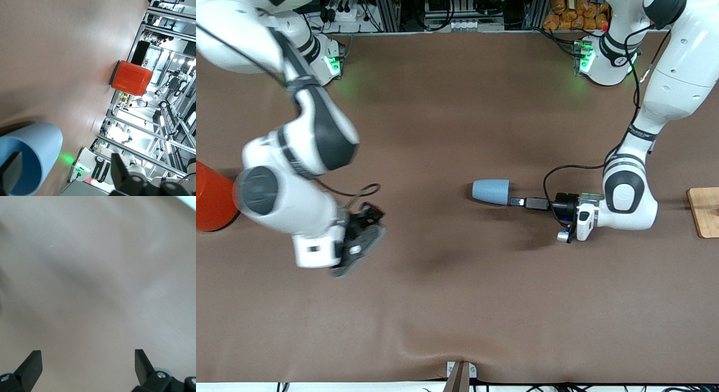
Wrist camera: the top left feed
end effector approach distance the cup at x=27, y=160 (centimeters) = 7
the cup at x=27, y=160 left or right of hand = left
